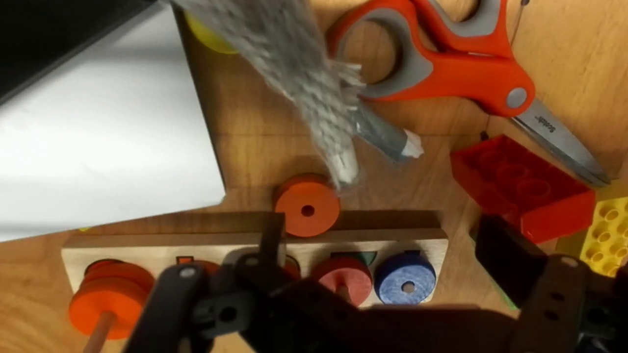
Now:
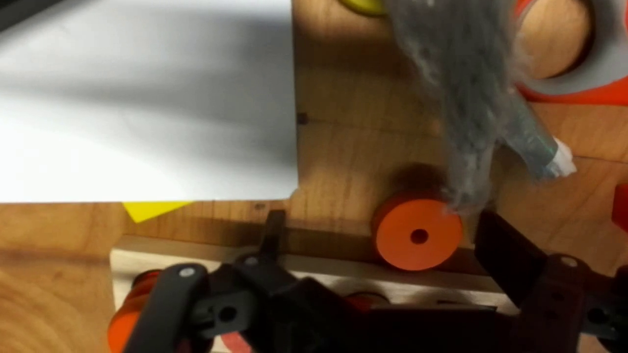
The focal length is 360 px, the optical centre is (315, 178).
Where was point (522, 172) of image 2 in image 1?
[378, 151]
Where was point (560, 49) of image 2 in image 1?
[382, 61]
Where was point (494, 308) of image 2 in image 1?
[377, 254]
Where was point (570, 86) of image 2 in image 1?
[389, 88]
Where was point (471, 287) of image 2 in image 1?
[355, 239]
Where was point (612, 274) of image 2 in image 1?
[465, 216]
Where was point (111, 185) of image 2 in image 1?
[53, 208]
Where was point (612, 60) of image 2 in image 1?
[413, 68]
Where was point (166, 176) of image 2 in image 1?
[95, 195]
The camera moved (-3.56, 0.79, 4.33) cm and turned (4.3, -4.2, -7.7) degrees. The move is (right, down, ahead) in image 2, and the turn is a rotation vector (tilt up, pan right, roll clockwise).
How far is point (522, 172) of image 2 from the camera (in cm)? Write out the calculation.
In image 1: (378, 151)
Lens distortion: small
Corrected for the turn = (378, 151) rotated by (-4.3, 4.2, 7.7) degrees = (407, 188)
Disparity in x = 407 - 522 = -115 px
Pixels from centre = 407 - 315 = 92 px
Depth = (focal length × move right - pixels from centre × move ahead) / disparity = (360 × (-3.56) - 92 × 4.33) / (-115) = (-1281.6 - 398.36) / (-115) = -1679.96 / (-115) = 14.6 cm
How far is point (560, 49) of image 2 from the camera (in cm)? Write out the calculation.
In image 1: (382, 61)
Lens distortion: small
Corrected for the turn = (382, 61) rotated by (-4.3, 4.2, 7.7) degrees = (421, 100)
Disparity in x = 421 - 560 = -139 px
Pixels from centre = 421 - 315 = 106 px
Depth = (focal length × move right - pixels from centre × move ahead) / disparity = (360 × (-3.56) - 106 × 4.33) / (-139) = (-1281.6 - 458.98) / (-139) = -1740.58 / (-139) = 12.5 cm
